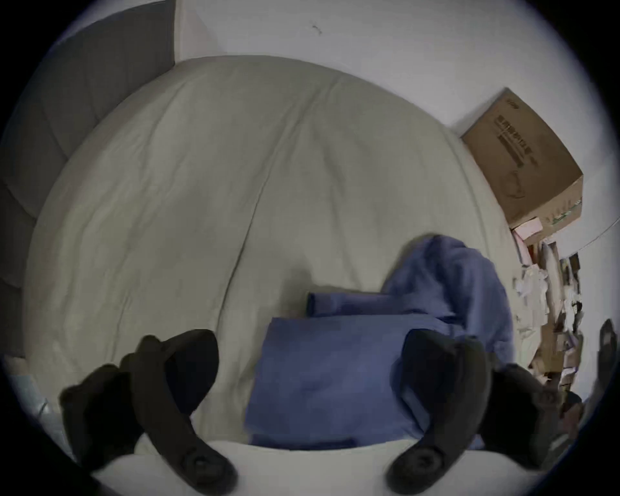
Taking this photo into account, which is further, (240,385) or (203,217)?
(203,217)

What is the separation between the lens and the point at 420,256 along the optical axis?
0.688 feet

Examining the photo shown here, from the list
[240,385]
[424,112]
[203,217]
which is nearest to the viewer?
[240,385]

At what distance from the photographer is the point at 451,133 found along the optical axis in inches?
24.01

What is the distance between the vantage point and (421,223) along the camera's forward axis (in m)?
0.247

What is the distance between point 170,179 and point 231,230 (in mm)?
114

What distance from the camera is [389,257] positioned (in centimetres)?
20.6

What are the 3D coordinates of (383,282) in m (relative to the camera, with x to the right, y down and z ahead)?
(0.082, 0.037, 0.192)

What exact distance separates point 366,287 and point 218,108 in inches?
14.67

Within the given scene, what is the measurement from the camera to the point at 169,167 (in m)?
0.176

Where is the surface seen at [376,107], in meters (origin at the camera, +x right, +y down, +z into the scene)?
(0.185, -0.399, 0.394)

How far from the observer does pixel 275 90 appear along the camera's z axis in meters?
0.302

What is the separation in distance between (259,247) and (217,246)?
4.2 centimetres

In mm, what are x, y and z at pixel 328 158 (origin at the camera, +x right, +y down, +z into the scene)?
(27, -131, 244)

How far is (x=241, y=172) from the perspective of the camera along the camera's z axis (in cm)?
19.8

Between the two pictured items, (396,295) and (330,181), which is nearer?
(396,295)

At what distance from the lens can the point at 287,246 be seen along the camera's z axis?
0.179 m

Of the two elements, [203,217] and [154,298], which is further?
[203,217]

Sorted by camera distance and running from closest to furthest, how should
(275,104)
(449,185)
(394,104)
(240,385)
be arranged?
(240,385), (275,104), (449,185), (394,104)

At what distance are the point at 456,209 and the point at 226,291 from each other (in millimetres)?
432

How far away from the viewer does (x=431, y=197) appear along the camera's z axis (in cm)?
28.6

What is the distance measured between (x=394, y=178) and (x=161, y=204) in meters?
0.331

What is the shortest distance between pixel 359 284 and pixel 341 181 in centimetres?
13.7
